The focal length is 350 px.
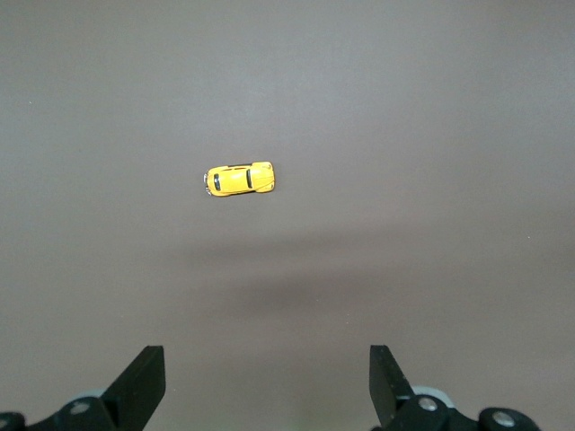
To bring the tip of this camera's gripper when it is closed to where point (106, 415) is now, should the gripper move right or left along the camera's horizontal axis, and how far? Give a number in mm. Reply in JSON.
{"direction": "left", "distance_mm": 44}

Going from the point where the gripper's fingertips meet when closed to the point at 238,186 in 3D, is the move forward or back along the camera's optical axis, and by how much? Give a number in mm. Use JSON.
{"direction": "forward", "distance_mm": 372}

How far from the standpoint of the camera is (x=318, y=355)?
62.1 cm

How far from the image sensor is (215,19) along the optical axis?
0.517 meters

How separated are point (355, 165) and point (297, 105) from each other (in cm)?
13.2

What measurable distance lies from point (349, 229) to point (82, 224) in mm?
440

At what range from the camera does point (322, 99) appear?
54.3 centimetres

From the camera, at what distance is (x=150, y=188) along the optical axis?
0.559 metres

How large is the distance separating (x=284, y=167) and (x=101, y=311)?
1.305 ft

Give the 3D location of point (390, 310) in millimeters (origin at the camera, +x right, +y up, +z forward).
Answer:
(176, -159, 610)

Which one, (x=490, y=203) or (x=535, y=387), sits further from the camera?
(x=535, y=387)

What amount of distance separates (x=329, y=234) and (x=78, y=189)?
1.354 ft

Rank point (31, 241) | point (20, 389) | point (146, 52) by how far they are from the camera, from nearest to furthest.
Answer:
point (146, 52) → point (31, 241) → point (20, 389)

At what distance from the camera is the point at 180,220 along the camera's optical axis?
57.0 cm

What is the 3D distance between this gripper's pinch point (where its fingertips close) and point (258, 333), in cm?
46.8

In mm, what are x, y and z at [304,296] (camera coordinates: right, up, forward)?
(24, -133, 600)

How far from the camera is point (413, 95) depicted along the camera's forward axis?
546mm

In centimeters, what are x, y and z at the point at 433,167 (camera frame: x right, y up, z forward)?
(23.4, 8.5, 56.7)

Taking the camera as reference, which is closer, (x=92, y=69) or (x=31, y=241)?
(x=92, y=69)

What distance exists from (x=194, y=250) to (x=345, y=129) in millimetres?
315

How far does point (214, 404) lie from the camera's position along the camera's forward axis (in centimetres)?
63.1

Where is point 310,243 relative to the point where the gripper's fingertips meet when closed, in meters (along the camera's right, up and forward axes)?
(0.044, 0.021, 0.420)

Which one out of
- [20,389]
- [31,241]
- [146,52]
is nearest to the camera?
[146,52]

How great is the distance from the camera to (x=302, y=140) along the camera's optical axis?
55.3 centimetres

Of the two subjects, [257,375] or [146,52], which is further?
[257,375]

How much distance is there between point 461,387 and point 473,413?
62 mm

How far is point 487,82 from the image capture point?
54.6cm
